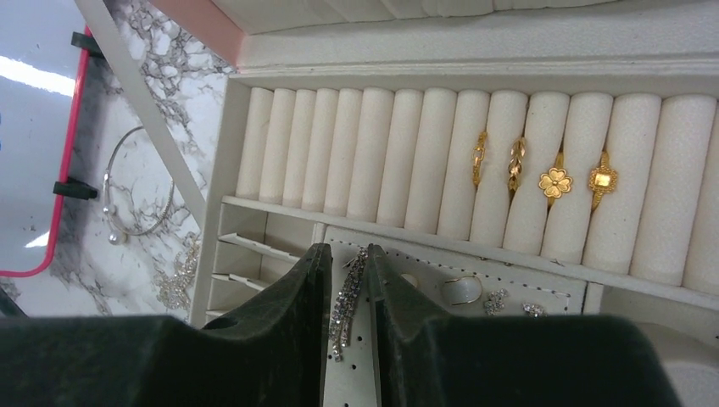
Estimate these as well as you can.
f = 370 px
Query: hmm, the marble at (98, 280)... left of my hand or right?
Result: left
Query: The marble at (98, 280) is how far from the camera? Measure in centimeters. Round it. Leave out the unit.
Result: 39
